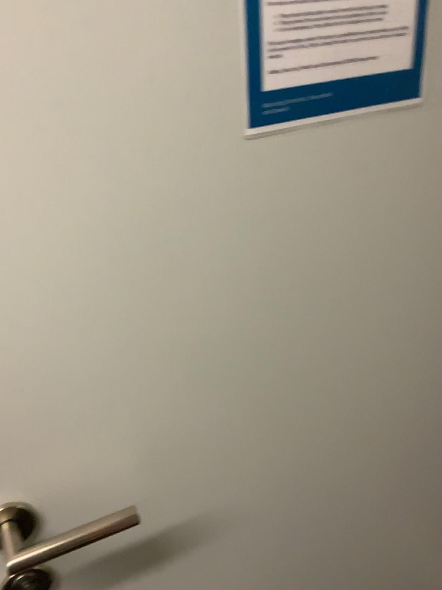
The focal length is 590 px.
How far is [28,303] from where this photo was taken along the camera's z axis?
503mm

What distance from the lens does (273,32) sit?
0.52m

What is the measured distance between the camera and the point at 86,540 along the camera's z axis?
0.63 m

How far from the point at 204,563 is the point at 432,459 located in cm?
38

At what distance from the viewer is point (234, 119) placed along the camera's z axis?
0.53m

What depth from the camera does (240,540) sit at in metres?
0.75

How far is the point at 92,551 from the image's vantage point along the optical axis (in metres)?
0.64

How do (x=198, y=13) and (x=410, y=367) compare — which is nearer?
(x=198, y=13)

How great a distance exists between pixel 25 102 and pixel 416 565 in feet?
3.05

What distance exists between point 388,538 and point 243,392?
43cm

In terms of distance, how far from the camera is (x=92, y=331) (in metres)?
0.54

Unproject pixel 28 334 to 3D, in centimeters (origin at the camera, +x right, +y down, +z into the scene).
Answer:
(-17, 3, 51)

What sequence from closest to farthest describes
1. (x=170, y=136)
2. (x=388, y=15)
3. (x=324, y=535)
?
1. (x=170, y=136)
2. (x=388, y=15)
3. (x=324, y=535)

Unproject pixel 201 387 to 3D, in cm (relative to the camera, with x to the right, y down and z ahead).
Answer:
(-2, 10, 63)

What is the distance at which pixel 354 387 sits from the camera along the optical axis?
743 mm

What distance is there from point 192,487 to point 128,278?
0.28m

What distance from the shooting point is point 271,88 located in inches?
21.1

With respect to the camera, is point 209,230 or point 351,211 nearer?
point 209,230

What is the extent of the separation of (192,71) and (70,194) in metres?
0.15

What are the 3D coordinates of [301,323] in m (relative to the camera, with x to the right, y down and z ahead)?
(0.09, 0.03, 0.66)

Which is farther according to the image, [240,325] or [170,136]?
[240,325]

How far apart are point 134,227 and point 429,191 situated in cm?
35

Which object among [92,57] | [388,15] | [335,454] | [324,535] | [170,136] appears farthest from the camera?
[324,535]
